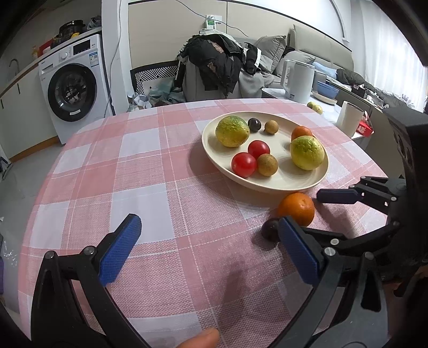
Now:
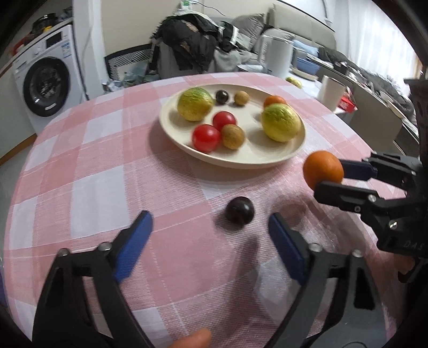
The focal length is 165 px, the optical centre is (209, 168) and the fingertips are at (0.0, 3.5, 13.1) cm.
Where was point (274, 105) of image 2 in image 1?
[302, 137]
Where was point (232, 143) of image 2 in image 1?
[266, 170]
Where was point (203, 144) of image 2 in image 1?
[242, 170]
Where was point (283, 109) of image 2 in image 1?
[310, 141]
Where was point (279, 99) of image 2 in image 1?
[306, 130]
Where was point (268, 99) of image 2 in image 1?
[296, 130]
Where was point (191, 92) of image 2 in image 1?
[230, 121]
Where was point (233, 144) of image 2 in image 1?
[268, 171]
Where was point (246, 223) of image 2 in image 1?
[279, 240]
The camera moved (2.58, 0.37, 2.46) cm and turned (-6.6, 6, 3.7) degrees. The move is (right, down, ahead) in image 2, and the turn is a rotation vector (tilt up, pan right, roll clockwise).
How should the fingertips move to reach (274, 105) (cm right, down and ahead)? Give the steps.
Match in image 1: (302, 137)
Lens distortion: too large to triangulate
Estimated depth ≈ 18.5 cm
Right of the camera ≈ 8.1 cm
Down from the camera ≈ -7.9 cm
Offset = (right, down, depth) − fingertips = (8.1, -7.9, 18.5) − (0.0, 3.5, 13.1) = (8.1, -11.4, 5.4) cm
Between the fingers? no
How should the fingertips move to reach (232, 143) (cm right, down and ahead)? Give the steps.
Match in image 1: (266, 170)
Lens distortion: too large to triangulate
Estimated depth ≈ 18.3 cm
Right of the camera = (x − centre x) × depth / focal length = (232 − 209) × 18.3 / 165 = 2.6 cm
Down from the camera = (y − centre y) × depth / focal length = (143 − 168) × 18.3 / 165 = -2.8 cm
Offset = (right, down, depth) − fingertips = (2.6, -2.8, 18.3) − (0.0, 3.5, 13.1) = (2.6, -6.3, 5.2) cm
Between the fingers? no
